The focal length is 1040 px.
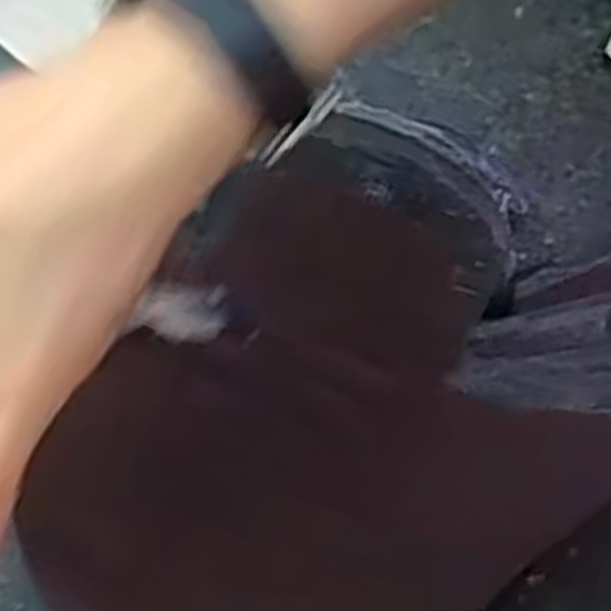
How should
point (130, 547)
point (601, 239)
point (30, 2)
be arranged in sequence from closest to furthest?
point (130, 547), point (601, 239), point (30, 2)

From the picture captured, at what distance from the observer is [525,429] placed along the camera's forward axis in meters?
0.34

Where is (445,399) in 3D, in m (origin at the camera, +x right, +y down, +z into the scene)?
(0.046, 0.031, 0.342)

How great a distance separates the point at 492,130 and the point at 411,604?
0.607 feet

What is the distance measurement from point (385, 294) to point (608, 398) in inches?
3.21

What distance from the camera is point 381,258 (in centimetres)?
34.3

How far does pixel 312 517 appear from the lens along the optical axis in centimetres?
33.9

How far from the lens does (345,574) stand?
0.34 meters

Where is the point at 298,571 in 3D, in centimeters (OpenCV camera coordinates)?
(-0.2, 8.7, 33.6)

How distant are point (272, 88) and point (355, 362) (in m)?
0.13

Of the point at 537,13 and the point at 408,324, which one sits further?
the point at 537,13

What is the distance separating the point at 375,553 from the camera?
338 mm

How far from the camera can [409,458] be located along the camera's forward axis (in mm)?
341

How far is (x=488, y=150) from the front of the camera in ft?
1.34

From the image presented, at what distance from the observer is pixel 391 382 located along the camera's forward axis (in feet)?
1.12

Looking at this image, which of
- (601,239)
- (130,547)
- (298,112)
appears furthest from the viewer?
(601,239)

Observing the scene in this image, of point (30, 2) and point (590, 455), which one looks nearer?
point (590, 455)

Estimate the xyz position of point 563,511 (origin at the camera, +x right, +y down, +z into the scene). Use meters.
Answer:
(0.085, 0.068, 0.337)

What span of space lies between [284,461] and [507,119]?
16.6 centimetres

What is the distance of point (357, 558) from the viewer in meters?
0.34

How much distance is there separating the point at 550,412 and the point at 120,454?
0.14 metres
